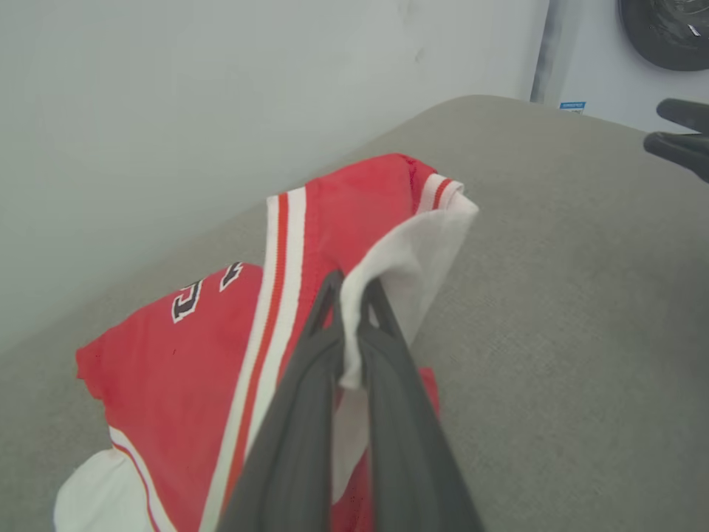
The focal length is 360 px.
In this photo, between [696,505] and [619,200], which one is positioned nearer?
[696,505]

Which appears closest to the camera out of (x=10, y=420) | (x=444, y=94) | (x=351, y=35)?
(x=10, y=420)

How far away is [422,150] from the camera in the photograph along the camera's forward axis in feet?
1.601

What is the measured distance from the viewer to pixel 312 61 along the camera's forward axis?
0.544m

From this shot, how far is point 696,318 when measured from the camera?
26.9 centimetres

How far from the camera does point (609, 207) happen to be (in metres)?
0.362

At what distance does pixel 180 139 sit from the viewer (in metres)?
0.489

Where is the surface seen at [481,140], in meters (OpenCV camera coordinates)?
(0.174, -0.172, 0.485)

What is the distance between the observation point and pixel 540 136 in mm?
477

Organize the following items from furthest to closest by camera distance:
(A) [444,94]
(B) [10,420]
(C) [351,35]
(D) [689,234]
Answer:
1. (A) [444,94]
2. (C) [351,35]
3. (D) [689,234]
4. (B) [10,420]

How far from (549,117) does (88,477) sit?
0.647 meters

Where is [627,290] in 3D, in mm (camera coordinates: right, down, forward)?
(227, 20, 289)

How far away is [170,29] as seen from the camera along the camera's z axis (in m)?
0.418

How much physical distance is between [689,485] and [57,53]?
65.0cm

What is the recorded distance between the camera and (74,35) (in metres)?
0.370

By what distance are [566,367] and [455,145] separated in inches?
13.23

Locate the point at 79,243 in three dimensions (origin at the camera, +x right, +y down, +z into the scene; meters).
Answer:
(-0.365, -0.030, 0.477)

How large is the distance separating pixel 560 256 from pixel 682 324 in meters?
0.102

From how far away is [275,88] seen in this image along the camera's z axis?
53.2cm

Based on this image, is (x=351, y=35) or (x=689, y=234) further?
(x=351, y=35)

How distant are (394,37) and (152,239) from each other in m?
0.521

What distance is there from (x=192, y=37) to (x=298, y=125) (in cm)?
19.4

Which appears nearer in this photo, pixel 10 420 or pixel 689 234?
pixel 10 420
